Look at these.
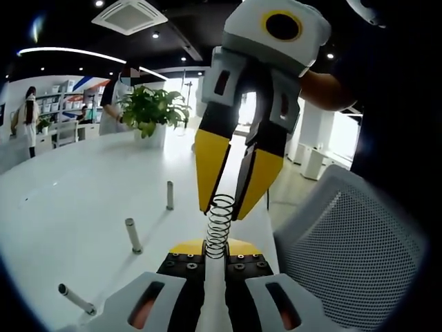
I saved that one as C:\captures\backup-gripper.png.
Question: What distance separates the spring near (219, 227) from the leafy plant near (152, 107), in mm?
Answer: 672

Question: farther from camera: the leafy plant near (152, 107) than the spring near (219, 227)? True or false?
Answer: true

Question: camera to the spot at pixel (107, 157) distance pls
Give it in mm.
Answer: 477

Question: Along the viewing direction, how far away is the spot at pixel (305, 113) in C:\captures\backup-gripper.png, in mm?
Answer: 3898

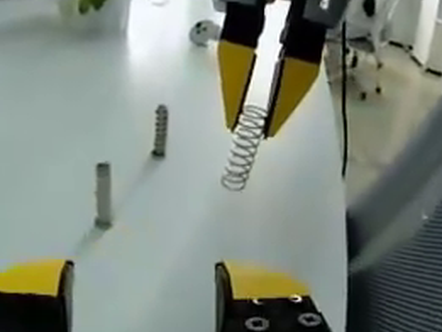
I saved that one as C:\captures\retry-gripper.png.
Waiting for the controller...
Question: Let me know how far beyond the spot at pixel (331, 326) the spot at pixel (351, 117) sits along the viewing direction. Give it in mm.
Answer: 2440

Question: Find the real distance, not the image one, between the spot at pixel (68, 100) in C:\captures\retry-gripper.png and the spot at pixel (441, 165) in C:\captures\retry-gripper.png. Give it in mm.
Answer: 445

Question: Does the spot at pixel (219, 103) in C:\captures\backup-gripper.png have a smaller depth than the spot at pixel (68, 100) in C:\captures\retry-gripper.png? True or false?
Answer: true

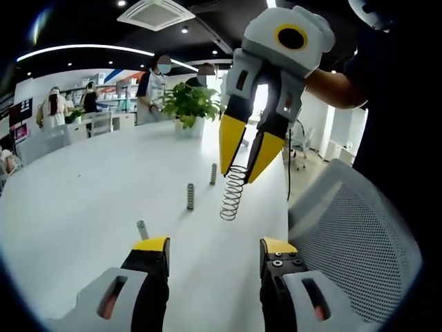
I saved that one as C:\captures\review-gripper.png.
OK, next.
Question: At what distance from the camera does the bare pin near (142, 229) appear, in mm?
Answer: 161

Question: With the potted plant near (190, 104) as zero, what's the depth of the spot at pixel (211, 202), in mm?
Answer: -401

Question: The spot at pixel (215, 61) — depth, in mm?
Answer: 4194

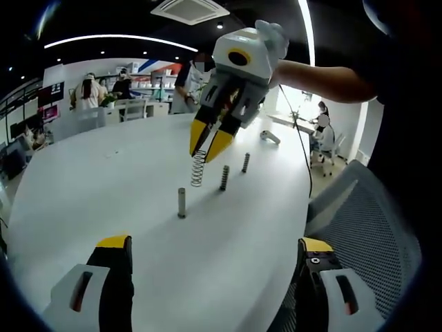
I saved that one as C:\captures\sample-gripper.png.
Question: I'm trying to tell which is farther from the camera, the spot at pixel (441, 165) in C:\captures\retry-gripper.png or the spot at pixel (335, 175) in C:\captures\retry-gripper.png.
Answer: spot at pixel (335, 175) in C:\captures\retry-gripper.png

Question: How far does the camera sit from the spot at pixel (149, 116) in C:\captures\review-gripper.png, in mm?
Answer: 1263

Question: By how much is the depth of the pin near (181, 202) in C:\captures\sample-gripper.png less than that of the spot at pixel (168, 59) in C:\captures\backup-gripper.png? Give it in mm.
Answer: 3382

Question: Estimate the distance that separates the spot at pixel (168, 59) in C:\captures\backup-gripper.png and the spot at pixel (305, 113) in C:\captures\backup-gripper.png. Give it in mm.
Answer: 4898

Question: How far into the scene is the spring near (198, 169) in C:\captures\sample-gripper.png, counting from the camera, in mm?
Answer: 198

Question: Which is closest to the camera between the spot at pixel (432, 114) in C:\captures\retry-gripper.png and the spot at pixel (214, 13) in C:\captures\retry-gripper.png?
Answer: spot at pixel (432, 114) in C:\captures\retry-gripper.png

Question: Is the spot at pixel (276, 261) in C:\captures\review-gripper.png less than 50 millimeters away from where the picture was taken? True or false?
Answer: false

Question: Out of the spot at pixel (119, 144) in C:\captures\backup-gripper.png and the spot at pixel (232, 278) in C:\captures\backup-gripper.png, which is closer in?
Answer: spot at pixel (232, 278) in C:\captures\backup-gripper.png

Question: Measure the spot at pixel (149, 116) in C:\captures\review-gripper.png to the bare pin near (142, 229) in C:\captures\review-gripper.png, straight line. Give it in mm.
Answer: 1392

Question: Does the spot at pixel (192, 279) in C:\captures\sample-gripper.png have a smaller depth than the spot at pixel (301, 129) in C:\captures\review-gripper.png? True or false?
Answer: true

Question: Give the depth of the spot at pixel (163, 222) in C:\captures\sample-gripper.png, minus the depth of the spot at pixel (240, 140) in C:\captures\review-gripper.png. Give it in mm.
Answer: 107

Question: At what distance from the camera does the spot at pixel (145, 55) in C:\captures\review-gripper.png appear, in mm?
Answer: 3487

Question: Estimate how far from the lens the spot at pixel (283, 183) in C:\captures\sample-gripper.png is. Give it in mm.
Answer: 385

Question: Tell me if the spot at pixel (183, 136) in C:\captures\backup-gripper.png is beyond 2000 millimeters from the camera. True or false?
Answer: false

